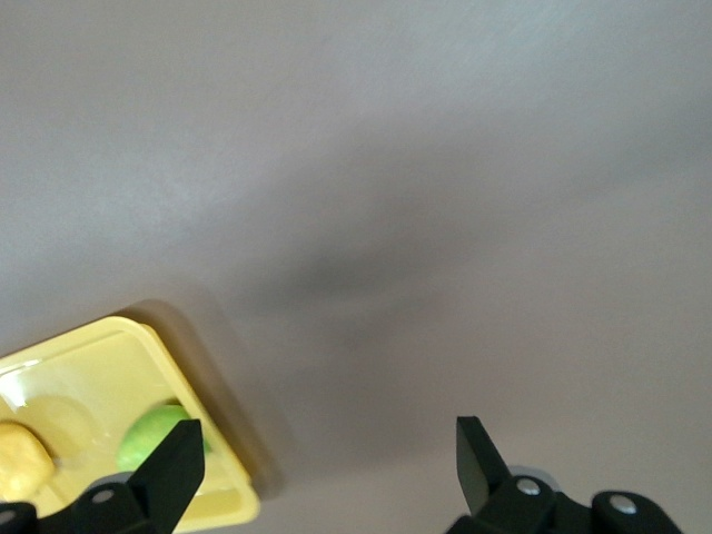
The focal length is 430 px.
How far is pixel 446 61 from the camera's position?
11.15 inches

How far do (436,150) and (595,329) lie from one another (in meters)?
0.19

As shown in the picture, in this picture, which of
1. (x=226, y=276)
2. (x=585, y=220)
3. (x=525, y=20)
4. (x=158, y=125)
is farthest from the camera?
(x=226, y=276)

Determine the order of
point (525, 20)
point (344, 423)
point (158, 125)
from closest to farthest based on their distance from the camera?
1. point (525, 20)
2. point (158, 125)
3. point (344, 423)

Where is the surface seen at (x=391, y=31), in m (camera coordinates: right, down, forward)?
(0.021, -0.157, 0.283)

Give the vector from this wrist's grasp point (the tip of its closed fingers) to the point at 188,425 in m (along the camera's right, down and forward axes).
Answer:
(-0.045, -0.008, -0.023)

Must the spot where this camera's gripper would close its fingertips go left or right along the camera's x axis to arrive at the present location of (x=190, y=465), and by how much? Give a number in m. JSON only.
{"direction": "left", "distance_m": 0.043}

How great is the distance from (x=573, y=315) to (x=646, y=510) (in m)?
0.27

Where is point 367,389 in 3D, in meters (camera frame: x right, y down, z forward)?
(0.008, 0.113, 0.403)

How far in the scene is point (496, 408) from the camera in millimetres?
384

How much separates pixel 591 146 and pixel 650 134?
0.116 ft

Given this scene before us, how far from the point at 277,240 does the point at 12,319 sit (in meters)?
0.33

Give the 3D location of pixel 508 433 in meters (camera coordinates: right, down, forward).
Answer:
(0.138, 0.151, 0.392)

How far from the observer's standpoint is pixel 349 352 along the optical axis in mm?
390

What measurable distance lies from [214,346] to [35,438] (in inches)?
10.39

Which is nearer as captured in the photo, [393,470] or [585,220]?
[585,220]

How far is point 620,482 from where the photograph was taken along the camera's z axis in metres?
0.39

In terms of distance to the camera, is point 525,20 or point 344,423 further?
point 344,423

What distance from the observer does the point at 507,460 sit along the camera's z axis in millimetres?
404

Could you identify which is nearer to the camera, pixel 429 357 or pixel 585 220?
pixel 585 220

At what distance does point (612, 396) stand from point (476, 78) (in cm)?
27.9

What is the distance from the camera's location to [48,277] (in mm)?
423

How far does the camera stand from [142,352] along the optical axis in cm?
42.8

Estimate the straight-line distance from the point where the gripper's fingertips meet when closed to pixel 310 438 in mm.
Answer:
304

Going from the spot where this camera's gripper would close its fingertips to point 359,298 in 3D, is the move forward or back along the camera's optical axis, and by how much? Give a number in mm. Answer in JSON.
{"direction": "forward", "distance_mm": 203}

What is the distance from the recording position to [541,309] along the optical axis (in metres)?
0.34

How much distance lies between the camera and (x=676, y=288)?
0.31 m
